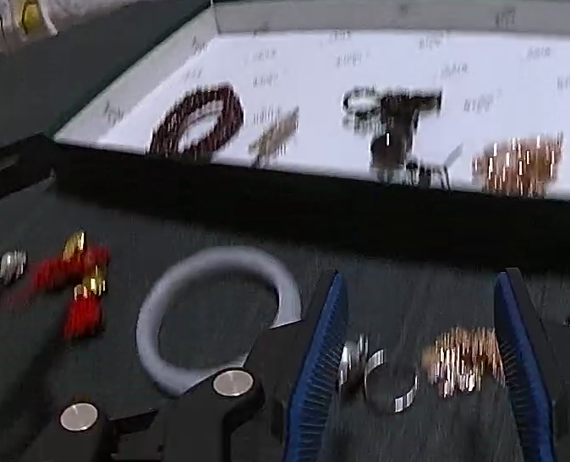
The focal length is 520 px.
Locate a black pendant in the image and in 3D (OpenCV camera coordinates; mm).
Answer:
(392, 118), at (57, -60, 272)

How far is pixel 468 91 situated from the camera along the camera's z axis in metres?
0.279

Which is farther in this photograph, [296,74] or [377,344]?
[296,74]

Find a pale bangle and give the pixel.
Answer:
(215, 317)

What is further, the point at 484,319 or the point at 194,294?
the point at 194,294

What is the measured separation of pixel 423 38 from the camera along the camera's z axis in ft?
1.118

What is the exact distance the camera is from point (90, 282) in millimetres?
238

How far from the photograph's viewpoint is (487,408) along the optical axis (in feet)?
0.500

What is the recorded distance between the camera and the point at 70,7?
824mm

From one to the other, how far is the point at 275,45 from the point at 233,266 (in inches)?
9.08

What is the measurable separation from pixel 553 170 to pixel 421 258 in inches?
2.98

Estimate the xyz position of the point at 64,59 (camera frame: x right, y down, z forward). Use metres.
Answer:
(-0.266, -0.183, 0.547)

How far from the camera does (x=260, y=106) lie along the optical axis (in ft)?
1.064

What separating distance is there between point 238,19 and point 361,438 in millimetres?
365

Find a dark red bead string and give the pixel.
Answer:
(198, 122)

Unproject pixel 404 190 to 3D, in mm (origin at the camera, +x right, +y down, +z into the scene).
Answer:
(44, -15, 187)

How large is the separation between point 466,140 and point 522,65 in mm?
87

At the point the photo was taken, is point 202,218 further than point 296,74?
No

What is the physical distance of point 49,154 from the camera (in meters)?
0.197

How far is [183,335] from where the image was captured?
210mm
